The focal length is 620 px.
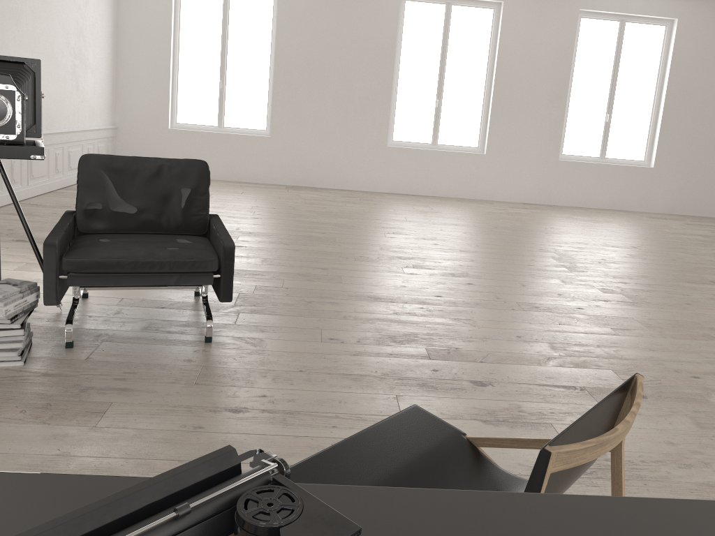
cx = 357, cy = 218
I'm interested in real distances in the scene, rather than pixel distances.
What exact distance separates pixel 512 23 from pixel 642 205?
4125mm

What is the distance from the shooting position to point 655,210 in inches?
449

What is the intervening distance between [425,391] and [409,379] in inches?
5.7

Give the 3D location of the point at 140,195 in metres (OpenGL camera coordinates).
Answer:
(-1.38, 0.15, -3.94)

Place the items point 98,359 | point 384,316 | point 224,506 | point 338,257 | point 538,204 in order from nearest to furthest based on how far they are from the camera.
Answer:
1. point 224,506
2. point 98,359
3. point 384,316
4. point 338,257
5. point 538,204

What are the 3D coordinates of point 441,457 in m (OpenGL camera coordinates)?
(0.25, -0.70, -1.80)

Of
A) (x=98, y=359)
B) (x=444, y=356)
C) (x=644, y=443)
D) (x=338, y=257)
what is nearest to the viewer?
(x=644, y=443)

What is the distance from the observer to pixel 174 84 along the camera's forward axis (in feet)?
35.0

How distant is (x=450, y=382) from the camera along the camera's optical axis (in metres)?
3.26

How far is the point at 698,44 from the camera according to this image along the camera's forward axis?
1093cm

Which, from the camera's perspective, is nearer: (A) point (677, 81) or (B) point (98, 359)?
(B) point (98, 359)

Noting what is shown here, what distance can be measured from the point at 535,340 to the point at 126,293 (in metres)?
2.78

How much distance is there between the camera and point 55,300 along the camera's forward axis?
126 inches

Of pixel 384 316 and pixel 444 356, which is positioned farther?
pixel 384 316

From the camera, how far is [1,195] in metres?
6.84

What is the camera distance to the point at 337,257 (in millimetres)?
5813

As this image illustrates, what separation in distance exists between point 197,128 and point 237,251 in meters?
5.67

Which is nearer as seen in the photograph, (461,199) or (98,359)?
(98,359)

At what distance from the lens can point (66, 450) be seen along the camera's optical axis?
2.35 metres

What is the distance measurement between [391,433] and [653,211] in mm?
10969

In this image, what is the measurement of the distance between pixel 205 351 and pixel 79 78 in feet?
22.6

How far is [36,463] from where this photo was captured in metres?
2.26

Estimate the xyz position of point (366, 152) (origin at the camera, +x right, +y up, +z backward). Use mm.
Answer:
(167, 1170, -10913)
